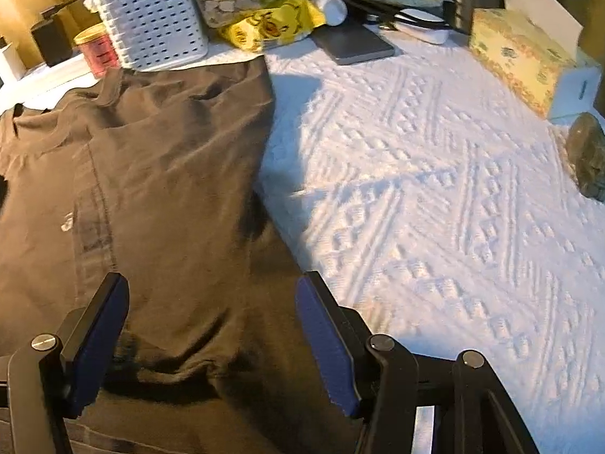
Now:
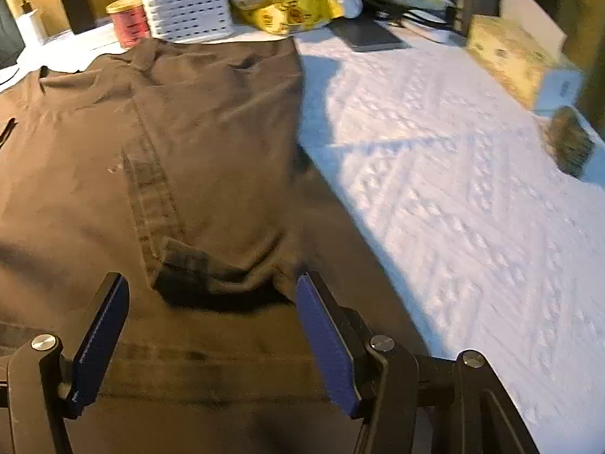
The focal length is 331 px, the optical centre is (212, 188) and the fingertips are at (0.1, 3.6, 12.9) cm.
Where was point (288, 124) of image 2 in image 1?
[243, 171]
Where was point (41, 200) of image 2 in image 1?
out of view
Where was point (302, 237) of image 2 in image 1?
[246, 321]
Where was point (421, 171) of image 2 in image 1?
[409, 219]
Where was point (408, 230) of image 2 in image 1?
[386, 302]
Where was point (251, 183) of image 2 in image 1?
[197, 248]
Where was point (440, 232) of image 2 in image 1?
[427, 302]
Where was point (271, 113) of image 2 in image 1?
[226, 158]
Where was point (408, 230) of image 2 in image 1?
[386, 303]
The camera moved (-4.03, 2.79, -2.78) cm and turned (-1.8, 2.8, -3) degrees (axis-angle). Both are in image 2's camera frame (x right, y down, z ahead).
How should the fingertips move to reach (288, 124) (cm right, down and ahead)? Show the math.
In image 1: (243, 171)
Lens distortion: small
With the camera's turn undone = (243, 171) rotated by (1.8, -2.8, 3) degrees = (228, 162)
Parallax in x = 228 − 288 = -60 px
Pixels from centre = 228 − 212 = 16 px
Depth = (focal length × move right − pixels from centre × move ahead) / parallax = (331 × (-4.03) − 16 × (-2.78)) / (-60) = (-1333.93 − (-44.48)) / (-60) = -1289.45 / (-60) = 21.5 cm
Right of the camera ≈ 5.1 cm
Down from the camera ≈ -4.3 cm
Offset = (right, down, depth) − fingertips = (5.1, -4.3, 21.5) − (0.1, 3.6, 12.9) = (5.0, -7.9, 8.6) cm
If I closed now, would that point be between the fingertips? no
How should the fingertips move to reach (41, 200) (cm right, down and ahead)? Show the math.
In image 1: out of view, so can't triangulate
Estimated depth ≈ 22.3 cm
Right of the camera ≈ -12.8 cm
Down from the camera ≈ 0.9 cm
Offset = (right, down, depth) − fingertips = (-12.8, 0.9, 22.3) − (0.1, 3.6, 12.9) = (-12.9, -2.7, 9.4) cm
If I closed now, would that point be between the fingertips? no
